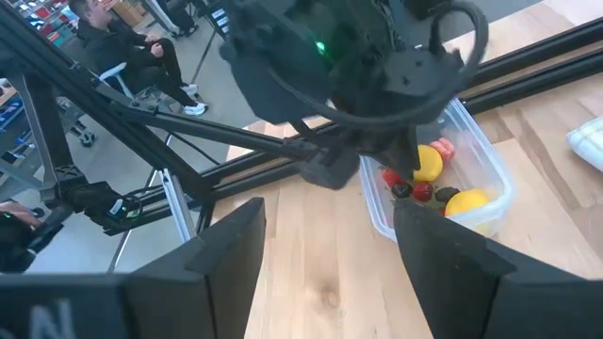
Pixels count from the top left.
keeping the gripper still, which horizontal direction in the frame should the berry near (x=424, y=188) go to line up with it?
left
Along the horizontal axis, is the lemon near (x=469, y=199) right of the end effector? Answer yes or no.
Yes.
